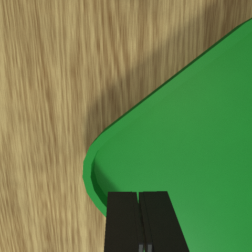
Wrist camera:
Which has the larger distance to the camera, the tray seen at (241, 138) or point (81, 218)?
Answer: point (81, 218)
Point (152, 147) — depth, in centimeters? Leave out the unit.
Answer: 17.8
the depth at point (227, 110), in centimeters? Leave out the unit.
Answer: 16.4
How far does the camera sit from point (230, 188), in centimeters? Leave out the unit.
Answer: 18.0
How far does point (227, 246) lie from the point of view of this shot, in centimeters? Leave out the unit.
Answer: 19.4
the depth at point (236, 171), in centimeters? Leave out the unit.
Answer: 17.6
